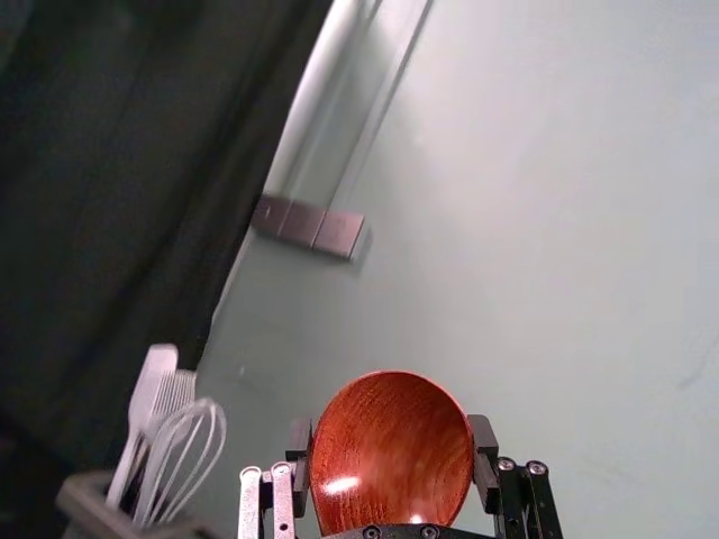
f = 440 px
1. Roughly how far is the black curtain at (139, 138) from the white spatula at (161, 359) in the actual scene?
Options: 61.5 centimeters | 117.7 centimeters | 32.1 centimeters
61.5 centimeters
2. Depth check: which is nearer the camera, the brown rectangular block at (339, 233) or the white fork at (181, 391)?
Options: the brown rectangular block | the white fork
the white fork
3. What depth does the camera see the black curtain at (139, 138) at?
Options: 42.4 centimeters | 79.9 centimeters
79.9 centimeters
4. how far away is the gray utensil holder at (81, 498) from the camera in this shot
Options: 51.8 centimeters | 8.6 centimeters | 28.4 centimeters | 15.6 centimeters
28.4 centimeters
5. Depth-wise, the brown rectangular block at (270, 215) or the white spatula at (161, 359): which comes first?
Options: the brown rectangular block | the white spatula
the white spatula
